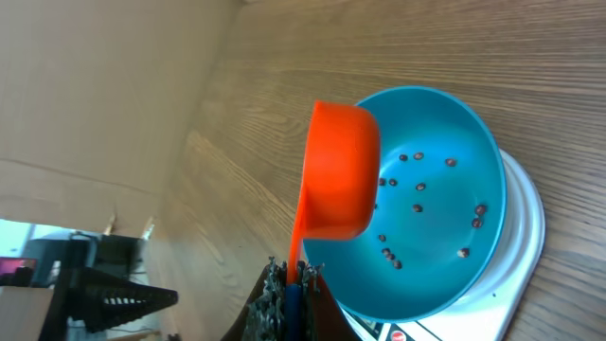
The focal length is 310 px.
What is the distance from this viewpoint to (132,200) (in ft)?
2.959

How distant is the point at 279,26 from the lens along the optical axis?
63.9 cm

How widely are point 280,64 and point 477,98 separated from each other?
394 millimetres

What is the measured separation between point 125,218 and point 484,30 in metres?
0.971

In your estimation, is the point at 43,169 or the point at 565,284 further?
the point at 43,169

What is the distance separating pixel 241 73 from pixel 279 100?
222 mm

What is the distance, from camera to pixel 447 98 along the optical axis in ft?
0.642

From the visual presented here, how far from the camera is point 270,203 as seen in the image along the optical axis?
1.637 feet

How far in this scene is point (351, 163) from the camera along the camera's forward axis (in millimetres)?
106

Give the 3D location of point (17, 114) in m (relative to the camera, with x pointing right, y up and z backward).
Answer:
(-0.641, 0.124, -0.689)

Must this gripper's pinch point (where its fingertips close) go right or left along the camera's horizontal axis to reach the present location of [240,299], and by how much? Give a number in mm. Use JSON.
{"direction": "left", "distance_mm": 97}

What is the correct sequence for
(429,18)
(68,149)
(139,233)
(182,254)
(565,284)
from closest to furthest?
(565,284) < (429,18) < (182,254) < (68,149) < (139,233)

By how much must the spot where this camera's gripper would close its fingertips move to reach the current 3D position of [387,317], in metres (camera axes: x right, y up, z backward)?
(0.055, -0.059, -0.098)

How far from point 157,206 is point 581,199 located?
3.215ft

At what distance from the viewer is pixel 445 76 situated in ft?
1.048

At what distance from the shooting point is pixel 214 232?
619 millimetres

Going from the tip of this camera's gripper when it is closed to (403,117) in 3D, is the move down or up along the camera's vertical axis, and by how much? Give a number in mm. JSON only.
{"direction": "up", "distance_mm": 77}

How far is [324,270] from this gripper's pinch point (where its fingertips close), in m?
0.165

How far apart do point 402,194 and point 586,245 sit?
12.6 centimetres

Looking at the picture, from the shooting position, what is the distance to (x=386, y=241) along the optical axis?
27.4 centimetres

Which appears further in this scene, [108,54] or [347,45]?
[108,54]

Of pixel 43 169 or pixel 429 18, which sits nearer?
pixel 429 18

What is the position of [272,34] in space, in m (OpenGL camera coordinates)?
(-0.061, 0.289, -0.657)

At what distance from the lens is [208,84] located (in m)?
0.886

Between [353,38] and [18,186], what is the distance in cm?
83.6

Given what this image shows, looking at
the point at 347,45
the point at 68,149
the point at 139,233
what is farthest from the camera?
the point at 139,233

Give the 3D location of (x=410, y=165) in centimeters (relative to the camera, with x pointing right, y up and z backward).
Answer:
(9.8, 0.3, -27.3)
